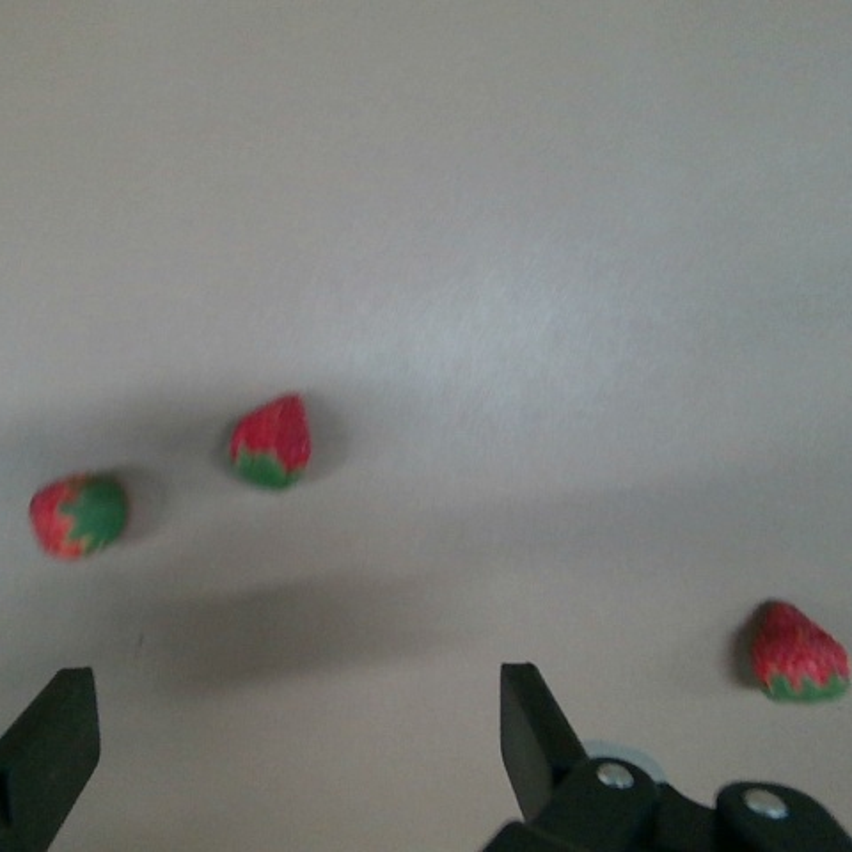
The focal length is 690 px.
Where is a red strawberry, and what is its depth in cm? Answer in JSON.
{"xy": [799, 661], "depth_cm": 25.3}
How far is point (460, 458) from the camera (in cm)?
26.9
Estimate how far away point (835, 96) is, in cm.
26.3
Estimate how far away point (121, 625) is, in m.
0.271
